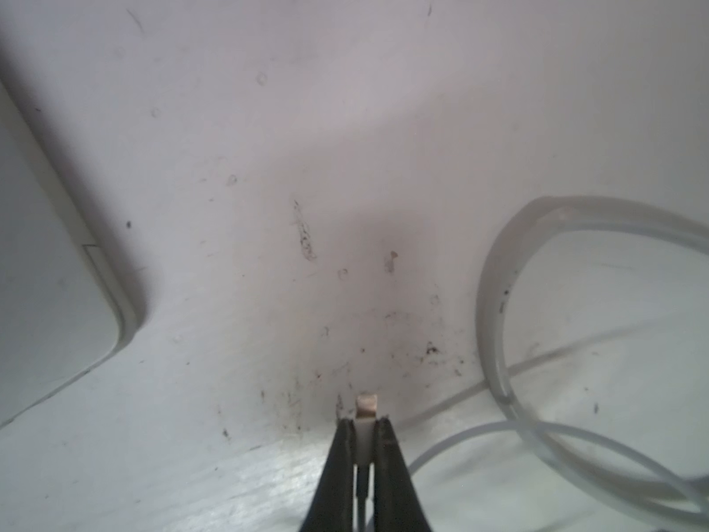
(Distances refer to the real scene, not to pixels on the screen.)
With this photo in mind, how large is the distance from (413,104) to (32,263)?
0.445 feet

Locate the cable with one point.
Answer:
(491, 284)

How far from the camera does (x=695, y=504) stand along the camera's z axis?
111 millimetres

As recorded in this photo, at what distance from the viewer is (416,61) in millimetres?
109

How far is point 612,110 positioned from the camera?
0.357 ft

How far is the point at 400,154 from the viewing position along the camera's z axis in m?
0.109

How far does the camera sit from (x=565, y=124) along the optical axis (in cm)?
10.9

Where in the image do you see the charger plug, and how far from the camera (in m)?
[367,404], 0.099 m

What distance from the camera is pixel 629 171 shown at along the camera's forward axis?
0.108 metres

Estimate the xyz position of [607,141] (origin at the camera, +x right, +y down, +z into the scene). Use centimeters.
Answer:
(9.4, -4.3, 10.9)

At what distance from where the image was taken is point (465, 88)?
0.109 m

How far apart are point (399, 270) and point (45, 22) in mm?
148

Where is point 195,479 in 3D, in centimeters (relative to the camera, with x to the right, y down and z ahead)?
(-5.8, 7.3, 11.1)

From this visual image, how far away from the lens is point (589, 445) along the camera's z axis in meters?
0.111

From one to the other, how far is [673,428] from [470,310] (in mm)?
88

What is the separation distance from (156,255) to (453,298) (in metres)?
0.108
